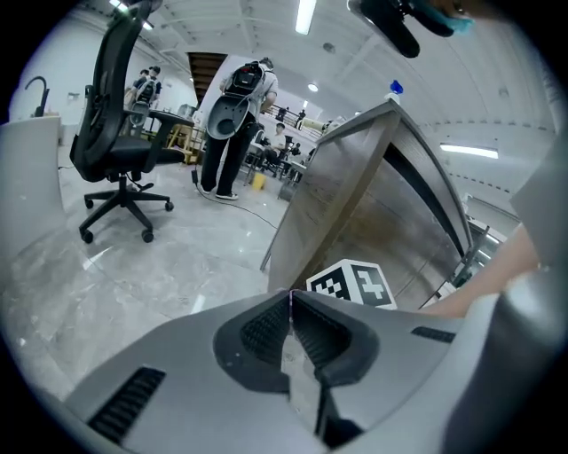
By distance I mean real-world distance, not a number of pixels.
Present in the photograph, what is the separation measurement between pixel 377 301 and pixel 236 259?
759mm

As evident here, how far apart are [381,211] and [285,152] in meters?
3.23

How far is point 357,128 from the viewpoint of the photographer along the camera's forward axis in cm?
23.3

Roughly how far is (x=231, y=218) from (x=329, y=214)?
106.6 centimetres

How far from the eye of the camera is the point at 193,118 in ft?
4.90

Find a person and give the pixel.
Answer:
(216, 158)

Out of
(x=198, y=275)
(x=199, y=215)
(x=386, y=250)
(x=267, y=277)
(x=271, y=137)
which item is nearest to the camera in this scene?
(x=386, y=250)

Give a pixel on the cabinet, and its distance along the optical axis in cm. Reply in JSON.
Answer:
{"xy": [355, 205], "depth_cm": 19.7}

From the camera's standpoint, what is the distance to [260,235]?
3.657 ft

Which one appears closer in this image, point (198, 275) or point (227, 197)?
point (198, 275)

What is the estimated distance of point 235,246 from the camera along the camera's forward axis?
33.36 inches

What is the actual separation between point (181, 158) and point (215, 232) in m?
0.53

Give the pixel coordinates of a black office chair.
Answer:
[120, 143]

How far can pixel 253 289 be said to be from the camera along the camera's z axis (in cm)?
62.9

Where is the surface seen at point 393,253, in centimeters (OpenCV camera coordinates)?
(24.6, 6.2, 25.5)

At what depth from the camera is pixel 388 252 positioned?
25.1 centimetres

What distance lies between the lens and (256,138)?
7.733ft

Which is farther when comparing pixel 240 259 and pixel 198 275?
pixel 240 259

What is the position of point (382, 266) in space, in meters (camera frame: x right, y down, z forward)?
(0.226, 0.095, 0.269)

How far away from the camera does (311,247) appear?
252 mm
